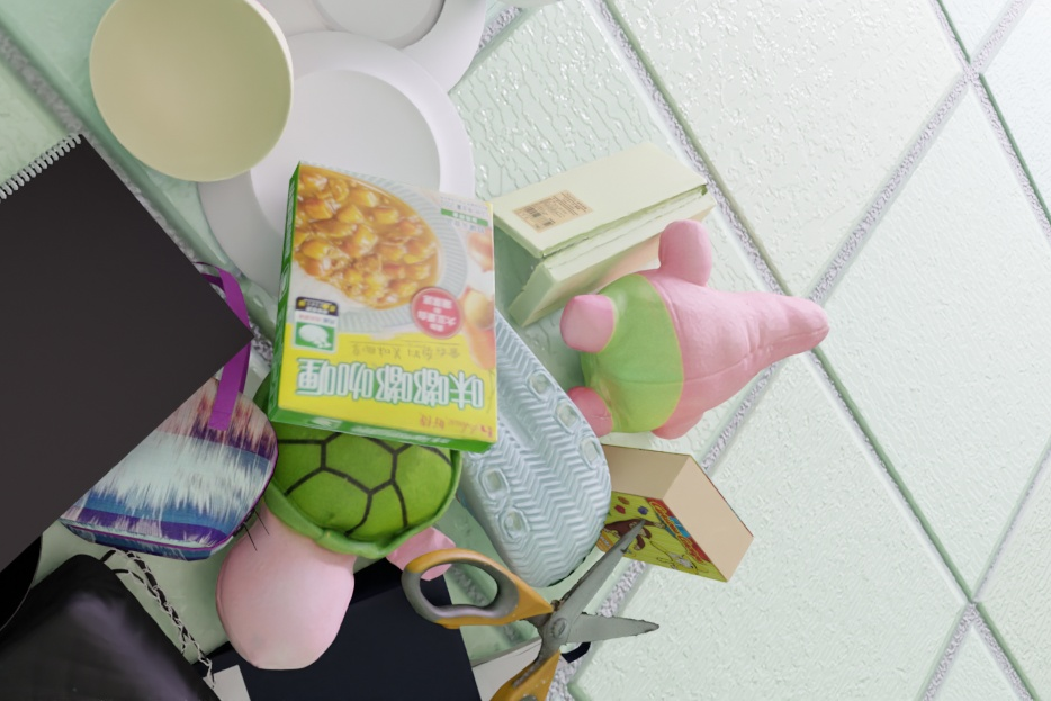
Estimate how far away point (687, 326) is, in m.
0.744
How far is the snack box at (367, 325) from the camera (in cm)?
62.0
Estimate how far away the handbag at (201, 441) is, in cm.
60.0
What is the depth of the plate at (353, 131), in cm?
67.3
